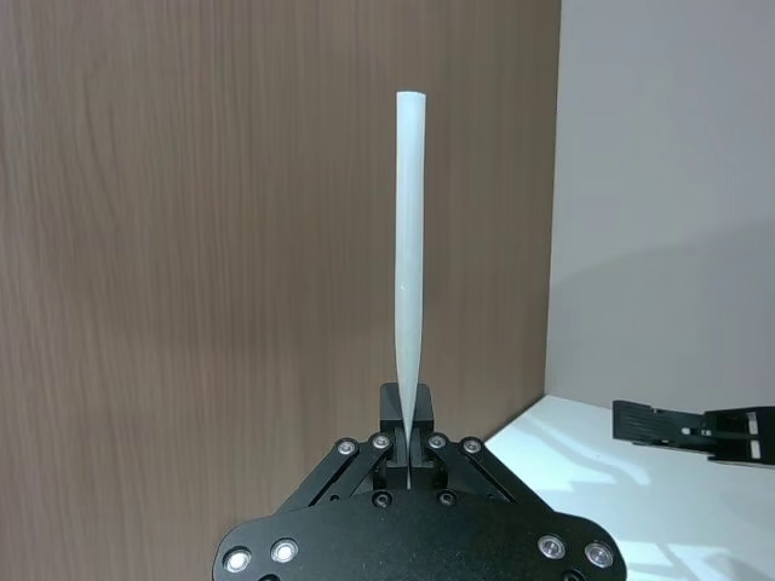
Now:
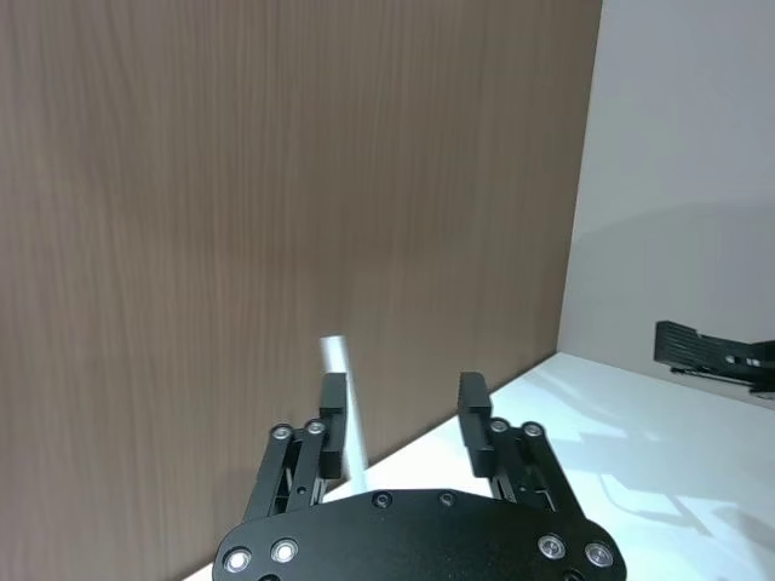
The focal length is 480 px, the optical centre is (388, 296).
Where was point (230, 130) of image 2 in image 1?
[209, 228]
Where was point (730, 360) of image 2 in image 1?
[686, 431]
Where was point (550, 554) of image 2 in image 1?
on the gripper
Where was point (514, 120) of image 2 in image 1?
[483, 181]
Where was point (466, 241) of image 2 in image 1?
[445, 300]
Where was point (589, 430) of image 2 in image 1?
[578, 478]
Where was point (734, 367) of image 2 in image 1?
[690, 438]
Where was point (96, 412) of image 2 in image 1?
[84, 512]
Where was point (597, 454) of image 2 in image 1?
[588, 503]
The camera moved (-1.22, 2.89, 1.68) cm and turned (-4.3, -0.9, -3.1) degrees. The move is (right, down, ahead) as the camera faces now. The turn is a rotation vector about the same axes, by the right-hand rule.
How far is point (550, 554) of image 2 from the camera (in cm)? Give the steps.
Match in image 1: it moves with the camera, so can't triangulate
Depth ≈ 9.5 cm
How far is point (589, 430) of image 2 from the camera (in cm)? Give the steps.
Match in image 1: (578, 478)
Lens distortion: small
Corrected for the turn = (578, 478) rotated by (4.3, 0.9, 3.1) degrees = (573, 449)
Parallax in y = 449 − 430 = 19 px
Pixels from centre = 449 − 296 = 153 px
Depth = (focal length × move down − pixels from centre × move ahead) / parallax = (480 × 2.89 − 153 × 1.68) / 19 = (1387.2 − 257.04) / 19 = 1130.16 / 19 = 59.5 cm
